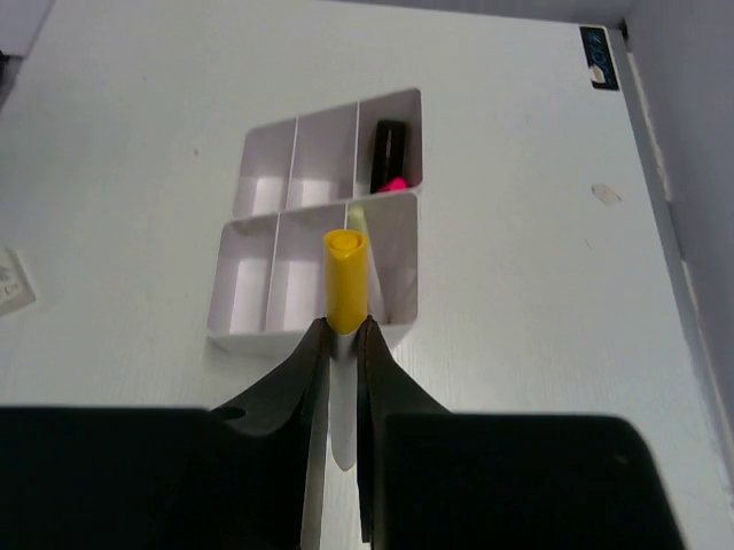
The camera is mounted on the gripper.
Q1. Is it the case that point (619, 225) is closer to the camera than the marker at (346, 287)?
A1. Nope.

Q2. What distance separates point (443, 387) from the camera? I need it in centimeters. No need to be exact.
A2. 39

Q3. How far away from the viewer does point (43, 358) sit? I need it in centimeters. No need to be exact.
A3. 37

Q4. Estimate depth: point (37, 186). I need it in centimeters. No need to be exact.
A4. 44

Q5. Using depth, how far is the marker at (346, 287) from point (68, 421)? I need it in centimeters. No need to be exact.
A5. 10

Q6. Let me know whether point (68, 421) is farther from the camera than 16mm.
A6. Yep.

